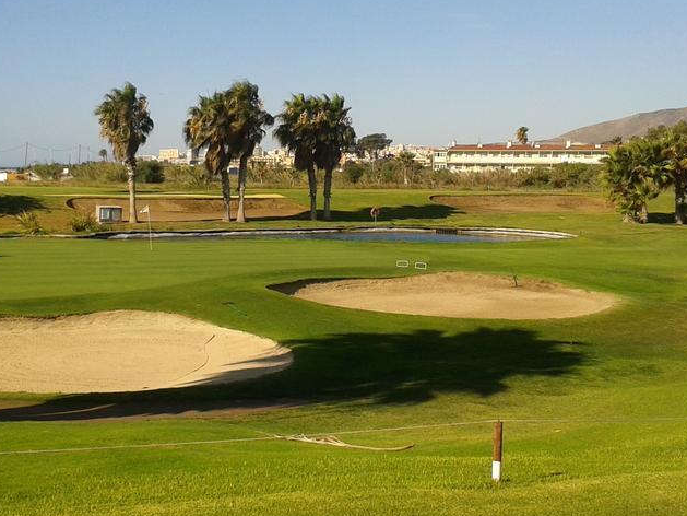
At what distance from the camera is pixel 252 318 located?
2684cm

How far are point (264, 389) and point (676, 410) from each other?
8091 mm

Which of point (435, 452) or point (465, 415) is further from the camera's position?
point (465, 415)

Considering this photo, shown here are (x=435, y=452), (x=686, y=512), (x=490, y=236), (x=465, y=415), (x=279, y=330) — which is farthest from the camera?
(x=490, y=236)

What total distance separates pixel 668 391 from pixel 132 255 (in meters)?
28.8

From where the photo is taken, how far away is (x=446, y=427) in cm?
1652

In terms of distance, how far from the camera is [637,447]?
13577mm

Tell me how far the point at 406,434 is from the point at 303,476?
479 cm

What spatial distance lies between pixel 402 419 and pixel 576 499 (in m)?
7.53

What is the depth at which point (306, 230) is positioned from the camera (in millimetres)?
71499

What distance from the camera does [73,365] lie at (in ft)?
73.1

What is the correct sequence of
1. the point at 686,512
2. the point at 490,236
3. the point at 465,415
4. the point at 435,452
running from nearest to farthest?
1. the point at 686,512
2. the point at 435,452
3. the point at 465,415
4. the point at 490,236

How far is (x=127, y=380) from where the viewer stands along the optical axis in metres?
21.4

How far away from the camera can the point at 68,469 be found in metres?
11.3

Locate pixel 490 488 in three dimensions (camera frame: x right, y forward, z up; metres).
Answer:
(1.66, 10.88, -2.60)

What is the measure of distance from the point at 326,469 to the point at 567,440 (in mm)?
4609

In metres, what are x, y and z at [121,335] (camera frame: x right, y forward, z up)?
(-6.03, 25.35, -2.10)

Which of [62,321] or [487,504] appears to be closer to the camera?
[487,504]

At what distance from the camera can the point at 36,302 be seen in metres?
26.9

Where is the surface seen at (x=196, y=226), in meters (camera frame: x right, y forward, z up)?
(-11.36, 71.93, 2.39)

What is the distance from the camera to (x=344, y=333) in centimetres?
2564

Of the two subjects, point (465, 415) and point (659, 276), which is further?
point (659, 276)

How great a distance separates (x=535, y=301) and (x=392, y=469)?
73.8 ft
